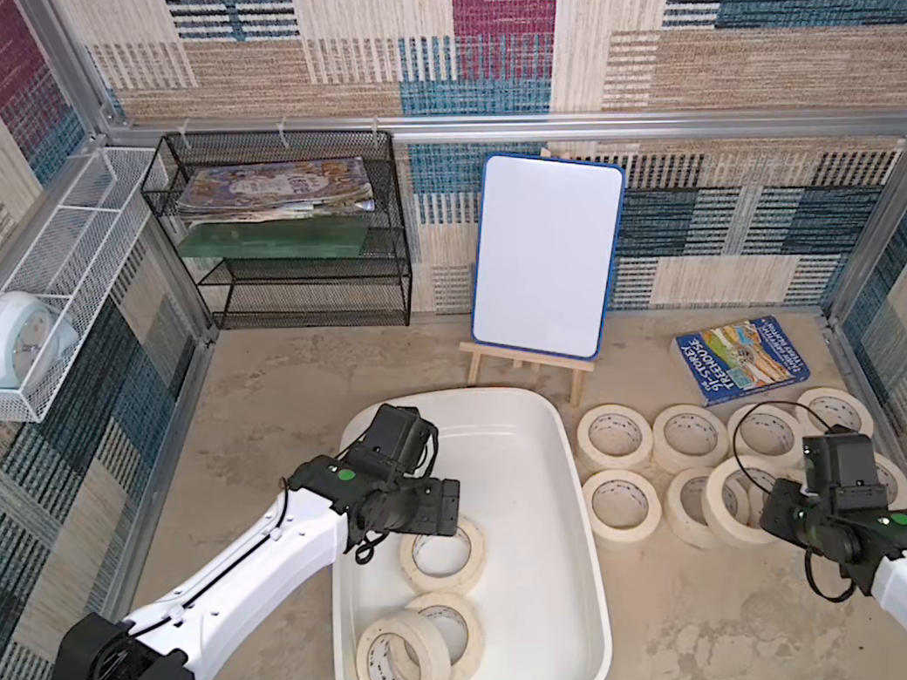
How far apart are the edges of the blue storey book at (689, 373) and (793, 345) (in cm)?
20.1
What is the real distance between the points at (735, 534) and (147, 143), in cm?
96.9
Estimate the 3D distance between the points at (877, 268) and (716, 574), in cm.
63.6
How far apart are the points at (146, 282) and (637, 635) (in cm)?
93.6
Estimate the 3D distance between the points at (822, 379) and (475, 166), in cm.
69.7
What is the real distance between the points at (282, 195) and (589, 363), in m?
0.52
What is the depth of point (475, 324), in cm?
107.3
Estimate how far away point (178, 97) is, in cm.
93.7
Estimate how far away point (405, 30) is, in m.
0.87
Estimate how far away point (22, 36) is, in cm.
81.8
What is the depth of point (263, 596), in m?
0.49
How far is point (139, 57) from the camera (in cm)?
89.2
